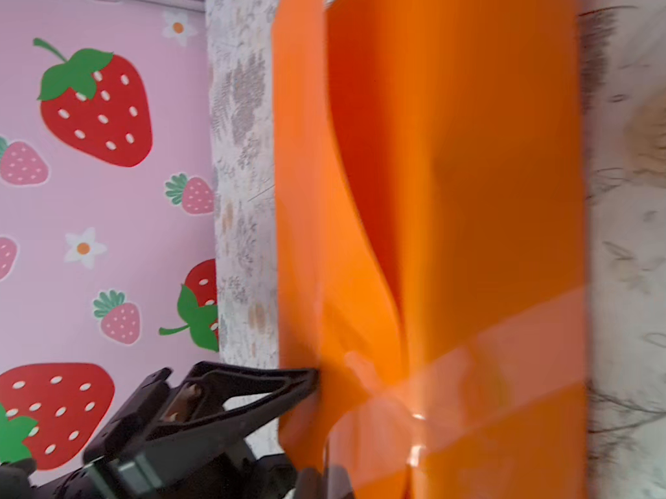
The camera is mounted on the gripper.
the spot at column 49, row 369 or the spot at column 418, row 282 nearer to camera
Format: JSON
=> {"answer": "spot at column 418, row 282"}
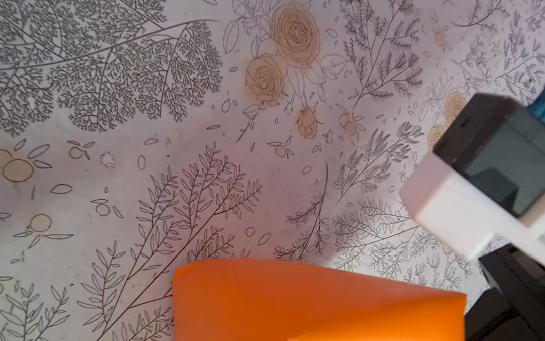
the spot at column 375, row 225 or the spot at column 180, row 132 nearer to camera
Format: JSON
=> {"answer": "spot at column 180, row 132"}
